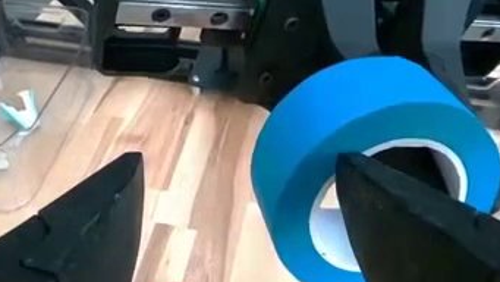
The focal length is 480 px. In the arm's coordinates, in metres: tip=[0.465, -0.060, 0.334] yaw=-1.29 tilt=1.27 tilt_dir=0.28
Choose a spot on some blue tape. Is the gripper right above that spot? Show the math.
Blue tape: pixel (370, 131)
Where the gripper would land: (246, 202)
Error right in the image ≈ 0.027 m
Error up in the image ≈ 0.005 m
Image right, in the arm's axes = (cos(yaw), sin(yaw)) = (cos(-1.29), sin(-1.29)) = (0.277, -0.961)
Image up, in the arm's axes = (-sin(yaw), cos(yaw)) = (0.961, 0.277)
Move = error right × image right + error up × image up = 0.027 × (0.277, -0.961) + 0.005 × (0.961, 0.277) = (0.012, -0.025) m
Goal = tip + move = (0.465, -0.060) + (0.012, -0.025) = (0.477, -0.085) m
Distance to move = √(0.012² + (-0.025)²) = 0.028 m
Lined up (within 0.02 m)? 0.028 ≥ 0.02, so no
